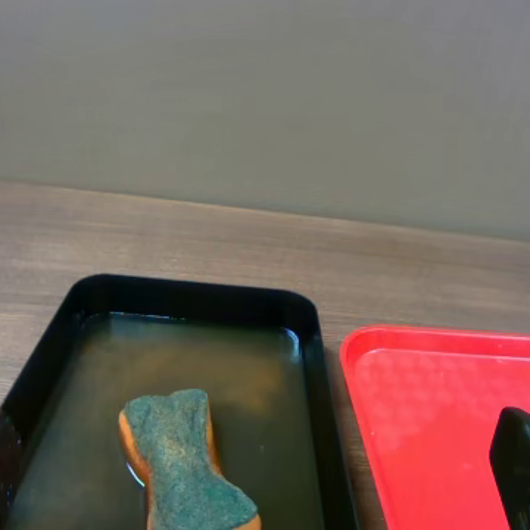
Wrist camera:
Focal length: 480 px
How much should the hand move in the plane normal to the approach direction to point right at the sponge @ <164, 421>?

It's 5.1 cm to the left and 12.4 cm down in the gripper's frame.

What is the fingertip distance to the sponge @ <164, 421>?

18.8 cm from the fingertips.

